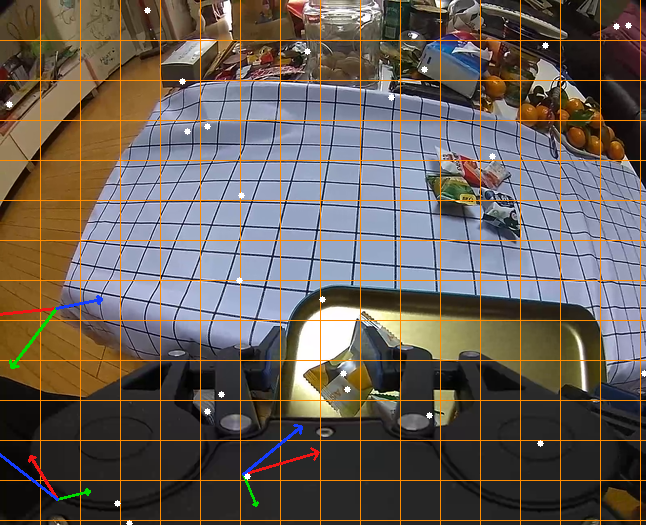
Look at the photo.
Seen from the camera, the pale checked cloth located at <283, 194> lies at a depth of 33.8 centimeters.
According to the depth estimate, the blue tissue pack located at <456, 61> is 35.8 centimeters from the camera.
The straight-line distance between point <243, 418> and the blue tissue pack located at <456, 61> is 50.9 centimeters.
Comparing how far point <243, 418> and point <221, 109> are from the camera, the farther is point <221, 109>.
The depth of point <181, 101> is 38.9 centimeters.
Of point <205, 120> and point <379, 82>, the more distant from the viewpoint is point <379, 82>.
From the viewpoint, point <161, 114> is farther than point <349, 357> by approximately 17.2 centimeters.
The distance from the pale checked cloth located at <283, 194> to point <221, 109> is 17.7 centimeters.
